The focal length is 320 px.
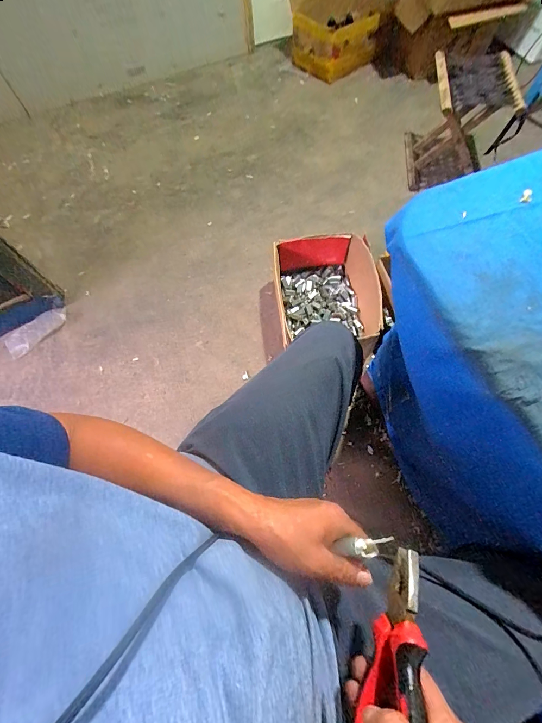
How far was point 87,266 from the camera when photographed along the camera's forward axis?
1222 mm

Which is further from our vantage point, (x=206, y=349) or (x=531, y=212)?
(x=206, y=349)

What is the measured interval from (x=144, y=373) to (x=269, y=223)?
0.758 metres

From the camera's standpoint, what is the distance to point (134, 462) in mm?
327

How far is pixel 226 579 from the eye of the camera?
26.5cm

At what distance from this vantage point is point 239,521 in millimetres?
295

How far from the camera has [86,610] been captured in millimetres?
205

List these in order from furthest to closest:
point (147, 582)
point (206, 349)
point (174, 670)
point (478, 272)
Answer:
point (206, 349) > point (478, 272) > point (147, 582) > point (174, 670)

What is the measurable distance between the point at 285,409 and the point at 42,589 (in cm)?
31.9

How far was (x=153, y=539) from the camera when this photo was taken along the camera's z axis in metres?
0.267

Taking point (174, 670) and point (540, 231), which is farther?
point (540, 231)

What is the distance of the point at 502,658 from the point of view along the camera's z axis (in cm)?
33.5

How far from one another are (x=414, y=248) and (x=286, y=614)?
0.436 meters

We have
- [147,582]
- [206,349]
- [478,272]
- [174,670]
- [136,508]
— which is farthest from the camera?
[206,349]

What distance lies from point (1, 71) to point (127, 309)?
4.532 feet

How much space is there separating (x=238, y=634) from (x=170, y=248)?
1.259 m

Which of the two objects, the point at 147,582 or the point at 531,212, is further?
the point at 531,212

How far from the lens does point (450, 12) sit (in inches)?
52.95

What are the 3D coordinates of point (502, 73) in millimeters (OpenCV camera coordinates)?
(783, -976, 1083)

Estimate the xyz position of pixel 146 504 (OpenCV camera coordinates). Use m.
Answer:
(-0.112, 0.130, 0.289)

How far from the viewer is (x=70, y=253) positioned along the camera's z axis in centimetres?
124.4

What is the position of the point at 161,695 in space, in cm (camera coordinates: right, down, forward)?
(-6.9, 21.0, 20.1)

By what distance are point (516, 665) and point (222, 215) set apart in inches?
56.28
